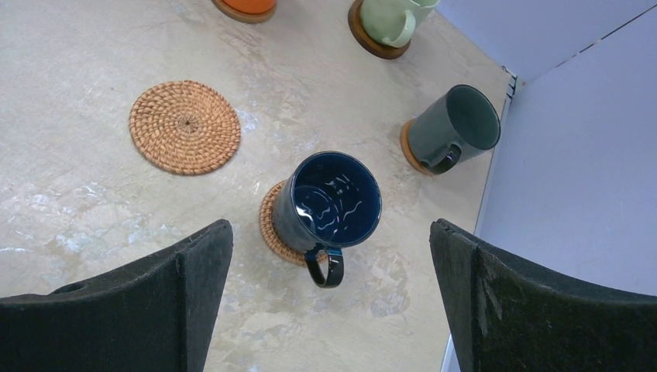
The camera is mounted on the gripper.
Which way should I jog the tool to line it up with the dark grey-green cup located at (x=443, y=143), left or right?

right

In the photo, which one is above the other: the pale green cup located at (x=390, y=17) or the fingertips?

the pale green cup located at (x=390, y=17)

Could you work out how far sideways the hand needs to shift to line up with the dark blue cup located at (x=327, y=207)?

7 millimetres left

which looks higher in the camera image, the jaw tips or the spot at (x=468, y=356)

the jaw tips

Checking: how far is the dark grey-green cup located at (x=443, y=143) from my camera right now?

around 410 millimetres

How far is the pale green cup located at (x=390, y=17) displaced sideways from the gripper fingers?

78 millimetres right

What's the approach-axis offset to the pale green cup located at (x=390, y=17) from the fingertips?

around 388 millimetres

